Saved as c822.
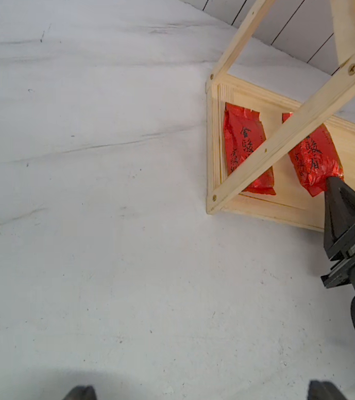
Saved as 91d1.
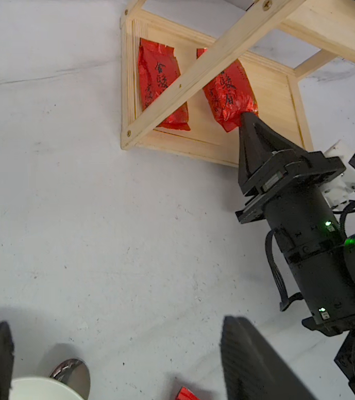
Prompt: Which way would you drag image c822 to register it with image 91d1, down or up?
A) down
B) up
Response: B

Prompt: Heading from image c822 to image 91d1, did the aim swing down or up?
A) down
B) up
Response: A

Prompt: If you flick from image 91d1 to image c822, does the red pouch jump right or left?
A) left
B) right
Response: B

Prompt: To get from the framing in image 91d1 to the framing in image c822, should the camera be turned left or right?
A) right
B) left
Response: B

